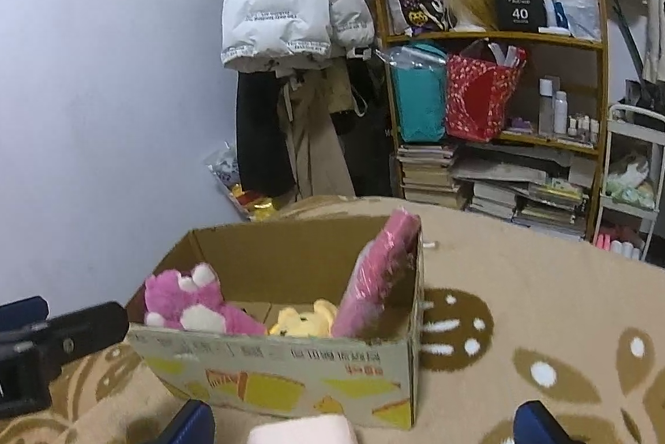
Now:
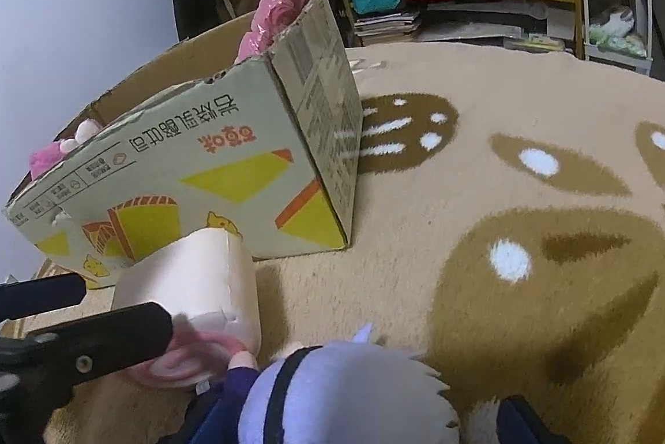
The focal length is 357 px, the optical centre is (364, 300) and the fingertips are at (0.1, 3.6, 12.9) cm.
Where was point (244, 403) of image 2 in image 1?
out of view
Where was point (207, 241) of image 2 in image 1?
[337, 427]
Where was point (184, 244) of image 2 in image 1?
[319, 424]
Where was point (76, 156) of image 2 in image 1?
[236, 339]
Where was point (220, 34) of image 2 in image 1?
[329, 229]
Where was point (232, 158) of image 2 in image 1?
[361, 378]
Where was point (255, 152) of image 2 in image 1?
[378, 379]
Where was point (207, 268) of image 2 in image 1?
out of view
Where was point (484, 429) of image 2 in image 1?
out of view
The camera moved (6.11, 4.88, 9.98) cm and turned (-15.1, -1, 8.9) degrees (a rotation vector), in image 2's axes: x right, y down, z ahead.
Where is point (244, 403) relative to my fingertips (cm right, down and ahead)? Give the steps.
Match in image 1: out of view, so can't triangulate
Estimated depth ~ 11.8 cm
Right of the camera ~ -4.3 cm
Down from the camera ~ 3.7 cm
Offset = (right, down, depth) - fingertips = (-4.3, 3.7, 11.8) - (0.1, 3.6, 12.9) = (-4.4, 0.1, -1.1) cm
Between the fingers? maybe
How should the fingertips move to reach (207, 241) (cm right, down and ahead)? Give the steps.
Match in image 1: (337, 427)
Lens distortion: too large to triangulate
Estimated depth ~ 14.1 cm
Right of the camera ~ -6.7 cm
Down from the camera ~ -2.5 cm
Offset = (right, down, depth) - fingertips = (-6.7, -2.5, 14.1) - (0.1, 3.6, 12.9) = (-6.8, -6.1, 1.2) cm
Between the fingers? no
